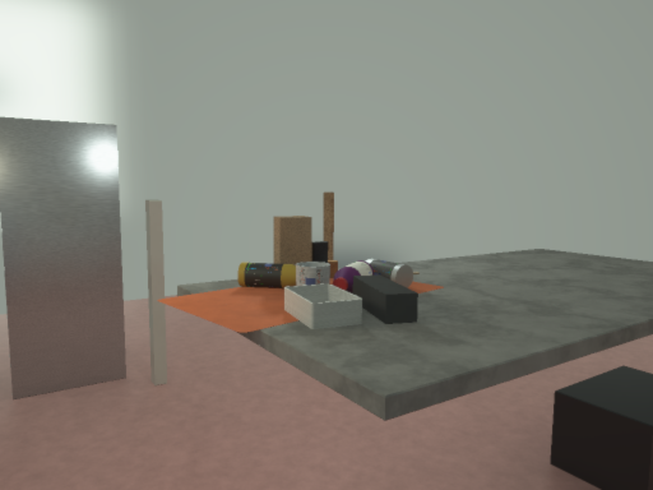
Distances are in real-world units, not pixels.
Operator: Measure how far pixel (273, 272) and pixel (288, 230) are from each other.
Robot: 12 centimeters
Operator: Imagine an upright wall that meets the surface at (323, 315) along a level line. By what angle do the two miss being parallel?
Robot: 0 degrees
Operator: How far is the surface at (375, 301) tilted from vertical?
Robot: 0 degrees
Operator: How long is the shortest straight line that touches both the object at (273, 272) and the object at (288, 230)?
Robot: 1 centimeter
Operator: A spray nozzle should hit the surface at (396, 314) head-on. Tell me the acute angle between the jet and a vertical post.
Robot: 90 degrees
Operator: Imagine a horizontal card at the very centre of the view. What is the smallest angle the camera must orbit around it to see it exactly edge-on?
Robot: 7 degrees
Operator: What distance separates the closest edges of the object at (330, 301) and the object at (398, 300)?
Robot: 4 centimeters
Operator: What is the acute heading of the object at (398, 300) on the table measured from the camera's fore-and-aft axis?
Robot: 15 degrees
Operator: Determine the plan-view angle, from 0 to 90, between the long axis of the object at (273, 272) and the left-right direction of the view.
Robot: 11 degrees
